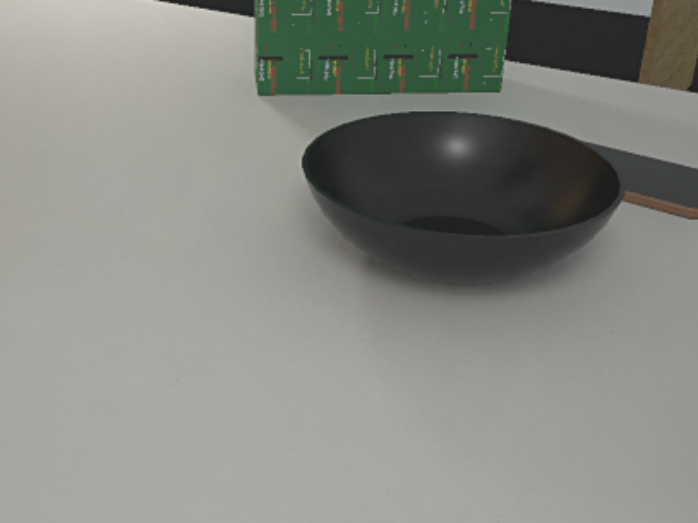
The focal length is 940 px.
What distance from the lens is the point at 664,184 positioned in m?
0.650

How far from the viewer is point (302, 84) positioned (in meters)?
0.805

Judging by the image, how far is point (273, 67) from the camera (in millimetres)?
794

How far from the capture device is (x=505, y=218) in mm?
598

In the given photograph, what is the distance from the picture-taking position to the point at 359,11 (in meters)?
0.780

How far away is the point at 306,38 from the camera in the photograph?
0.785 m

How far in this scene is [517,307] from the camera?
0.517 meters

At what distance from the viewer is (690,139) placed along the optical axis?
748mm
